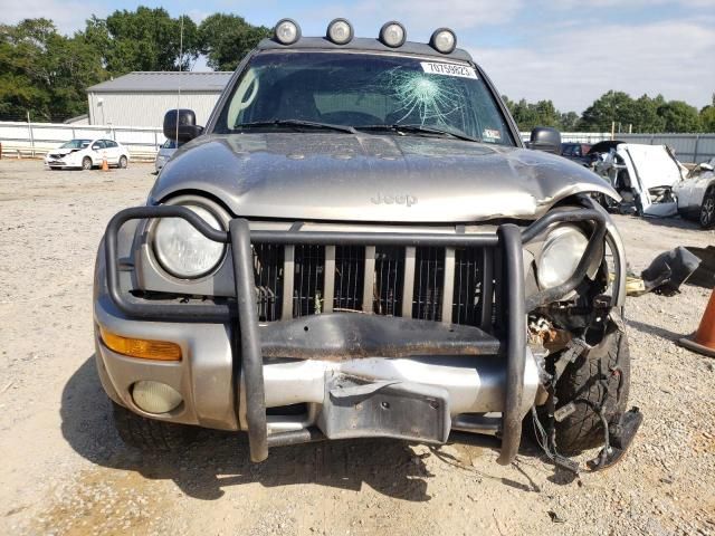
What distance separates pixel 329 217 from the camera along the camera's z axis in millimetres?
2172

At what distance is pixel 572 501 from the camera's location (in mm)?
2684

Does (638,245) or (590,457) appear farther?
(638,245)

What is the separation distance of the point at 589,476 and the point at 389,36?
2896mm

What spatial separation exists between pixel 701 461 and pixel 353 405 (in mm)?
2048

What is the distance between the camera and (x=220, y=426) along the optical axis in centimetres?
224

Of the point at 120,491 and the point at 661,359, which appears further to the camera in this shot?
the point at 661,359

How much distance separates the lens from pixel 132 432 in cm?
276

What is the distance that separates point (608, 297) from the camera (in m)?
2.39

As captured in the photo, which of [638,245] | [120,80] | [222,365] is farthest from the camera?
[120,80]

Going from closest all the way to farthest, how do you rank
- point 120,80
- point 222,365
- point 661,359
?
1. point 222,365
2. point 661,359
3. point 120,80

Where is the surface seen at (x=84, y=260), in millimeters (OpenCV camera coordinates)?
(-3310, -88, 7227)

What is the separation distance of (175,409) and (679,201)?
1278 centimetres

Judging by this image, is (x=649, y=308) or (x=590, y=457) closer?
(x=590, y=457)

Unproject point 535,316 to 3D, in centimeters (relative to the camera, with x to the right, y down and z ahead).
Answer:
(74, 20, 249)

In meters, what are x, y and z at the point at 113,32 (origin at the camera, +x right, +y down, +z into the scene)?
(-28.76, -27.71, 70.25)

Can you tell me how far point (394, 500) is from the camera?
2.65 meters

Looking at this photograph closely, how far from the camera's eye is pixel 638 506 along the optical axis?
2.64 m

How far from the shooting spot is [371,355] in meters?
2.09

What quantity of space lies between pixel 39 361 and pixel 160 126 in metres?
43.6

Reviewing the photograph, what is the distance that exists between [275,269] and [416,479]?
130cm

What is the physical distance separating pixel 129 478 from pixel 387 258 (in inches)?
64.2

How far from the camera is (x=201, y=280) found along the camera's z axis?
86.0 inches
